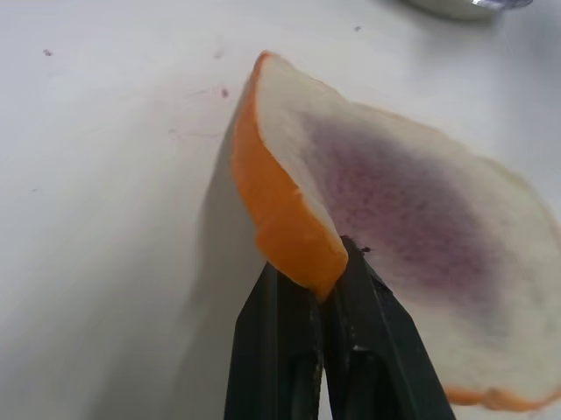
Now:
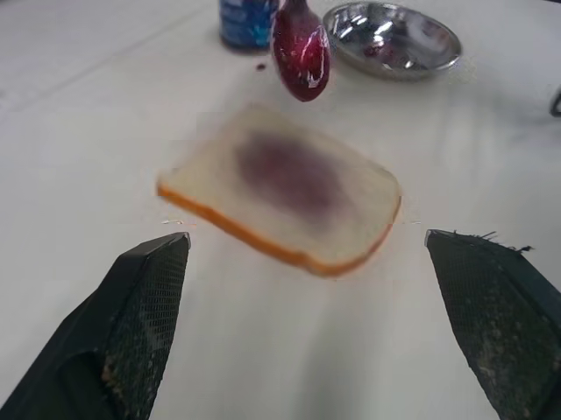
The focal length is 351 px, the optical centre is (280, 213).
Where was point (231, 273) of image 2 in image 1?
out of view
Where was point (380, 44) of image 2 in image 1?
out of view
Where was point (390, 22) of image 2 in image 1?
out of view
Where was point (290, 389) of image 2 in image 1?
out of view
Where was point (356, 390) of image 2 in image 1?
out of view
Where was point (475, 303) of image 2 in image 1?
on the gripper
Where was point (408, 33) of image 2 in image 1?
out of view
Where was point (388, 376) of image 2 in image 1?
out of view
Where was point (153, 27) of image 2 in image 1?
out of view
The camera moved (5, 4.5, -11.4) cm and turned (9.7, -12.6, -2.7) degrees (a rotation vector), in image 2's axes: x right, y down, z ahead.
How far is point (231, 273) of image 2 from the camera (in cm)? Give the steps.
Same point in image 1: out of view, so can't triangulate
Depth ≈ 18.9 cm
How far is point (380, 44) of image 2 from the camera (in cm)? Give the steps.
Same point in image 1: out of view, so can't triangulate
Depth ≈ 36.9 cm
